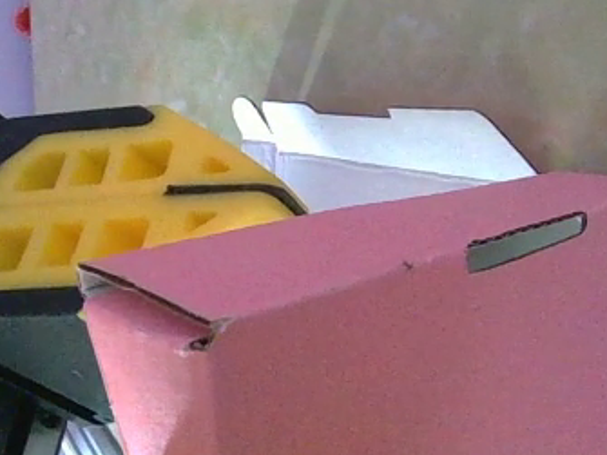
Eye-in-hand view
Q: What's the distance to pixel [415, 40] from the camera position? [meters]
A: About 0.218m.
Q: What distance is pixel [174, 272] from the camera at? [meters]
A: 0.085m from the camera.
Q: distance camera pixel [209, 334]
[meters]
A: The camera is 0.071m from pixel [209, 334].
